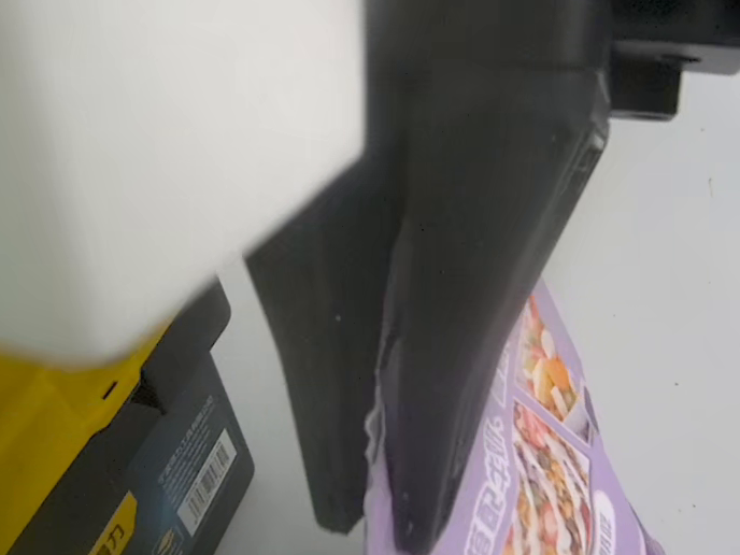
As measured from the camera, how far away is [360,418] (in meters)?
0.131

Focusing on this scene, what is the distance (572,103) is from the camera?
91 mm

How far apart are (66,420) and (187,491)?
0.325ft

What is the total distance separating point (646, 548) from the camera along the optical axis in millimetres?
188

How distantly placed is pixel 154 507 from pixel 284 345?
0.721 feet

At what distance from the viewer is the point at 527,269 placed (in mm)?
105

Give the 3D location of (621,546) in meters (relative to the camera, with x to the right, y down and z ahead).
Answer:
(0.059, 0.058, 0.179)

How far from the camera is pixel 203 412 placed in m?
0.335

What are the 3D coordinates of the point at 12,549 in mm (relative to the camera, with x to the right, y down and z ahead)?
(-112, 78, 237)

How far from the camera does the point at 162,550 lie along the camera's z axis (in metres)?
0.321

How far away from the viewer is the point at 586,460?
0.181 meters

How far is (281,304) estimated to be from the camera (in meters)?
0.117

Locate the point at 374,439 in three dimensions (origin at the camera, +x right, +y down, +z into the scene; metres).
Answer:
(0.001, 0.025, 0.129)

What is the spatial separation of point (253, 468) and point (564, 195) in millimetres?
309

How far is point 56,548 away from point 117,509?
34 millimetres

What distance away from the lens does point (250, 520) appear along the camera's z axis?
37.6cm
